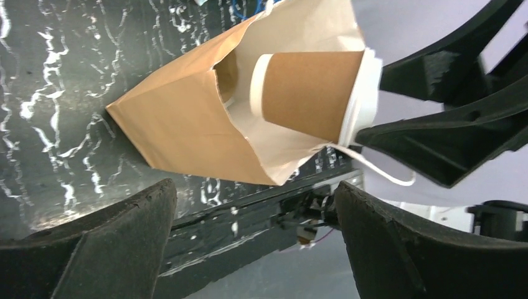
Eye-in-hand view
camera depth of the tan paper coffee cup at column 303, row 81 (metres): 0.22
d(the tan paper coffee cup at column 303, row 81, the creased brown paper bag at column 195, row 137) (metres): 0.11
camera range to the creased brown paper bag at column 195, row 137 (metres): 0.25
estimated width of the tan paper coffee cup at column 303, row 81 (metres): 0.09
